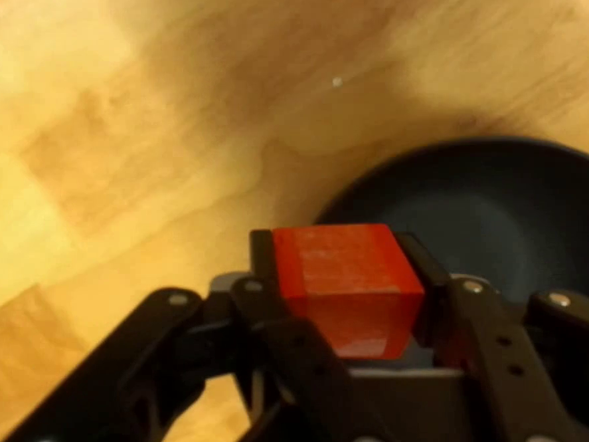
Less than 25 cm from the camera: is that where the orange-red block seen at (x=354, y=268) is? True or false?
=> true
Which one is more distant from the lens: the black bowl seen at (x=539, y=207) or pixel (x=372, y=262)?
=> Looks like the black bowl seen at (x=539, y=207).
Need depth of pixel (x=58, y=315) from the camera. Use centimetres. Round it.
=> 30 cm or so.
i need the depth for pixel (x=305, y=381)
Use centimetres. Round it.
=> Maybe 9 cm.
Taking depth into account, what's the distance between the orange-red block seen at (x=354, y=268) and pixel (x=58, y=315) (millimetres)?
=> About 240 mm apart.
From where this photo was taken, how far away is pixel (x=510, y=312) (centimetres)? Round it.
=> Roughly 13 cm from the viewpoint.
